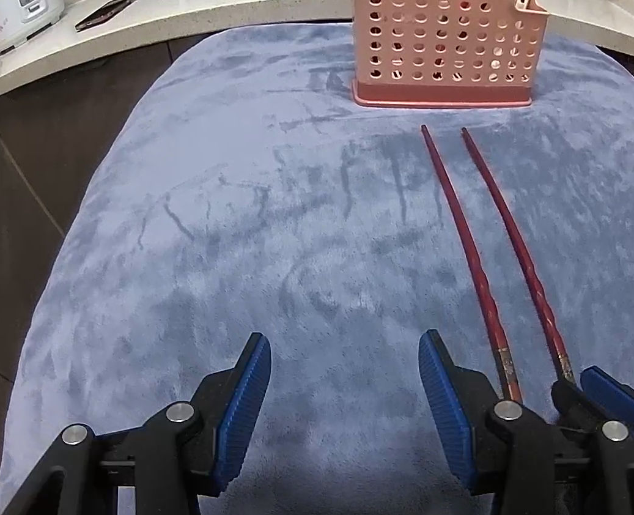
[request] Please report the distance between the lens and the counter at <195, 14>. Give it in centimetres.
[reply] 45.6 centimetres
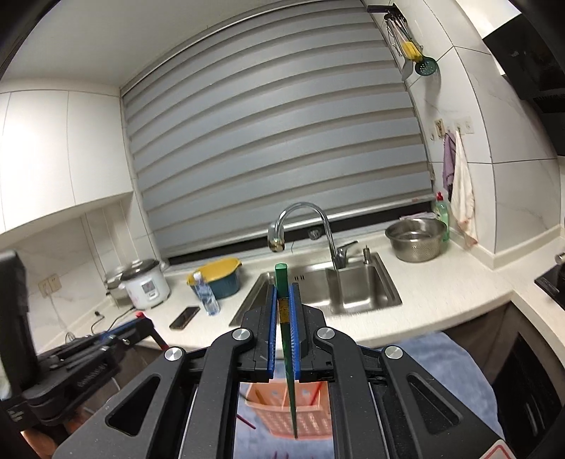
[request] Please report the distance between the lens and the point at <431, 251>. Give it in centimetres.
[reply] 70.3 centimetres
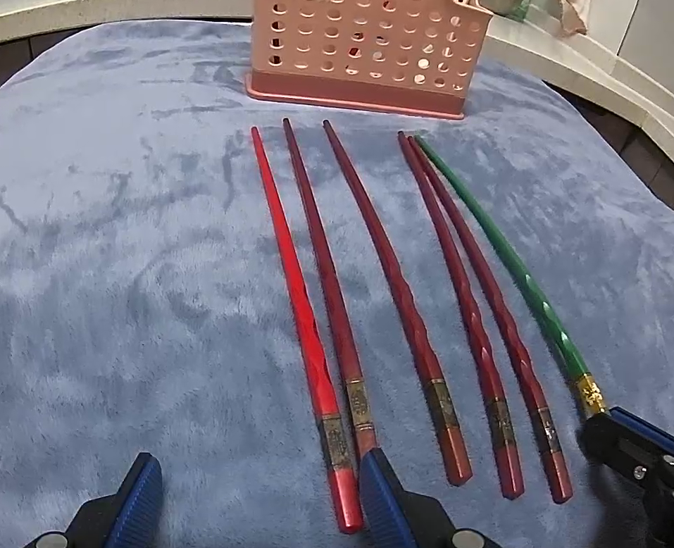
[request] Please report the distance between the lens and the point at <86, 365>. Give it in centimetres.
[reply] 13.5 centimetres
